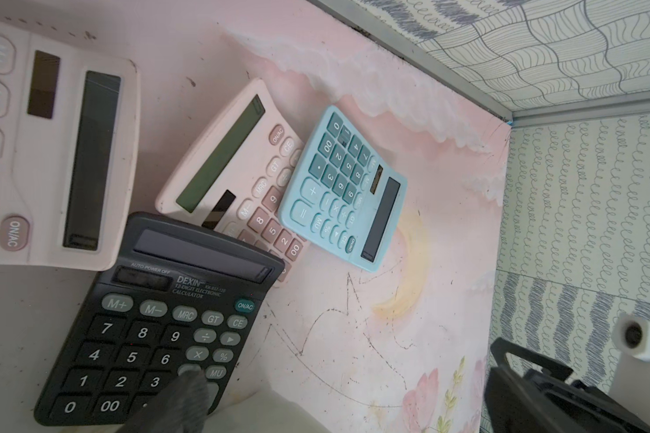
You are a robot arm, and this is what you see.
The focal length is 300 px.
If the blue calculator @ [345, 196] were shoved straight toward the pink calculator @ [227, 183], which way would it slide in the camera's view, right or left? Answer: left
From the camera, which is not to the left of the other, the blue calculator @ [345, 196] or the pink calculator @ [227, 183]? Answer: the blue calculator
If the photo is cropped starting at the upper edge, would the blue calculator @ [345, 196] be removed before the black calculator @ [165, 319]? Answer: yes
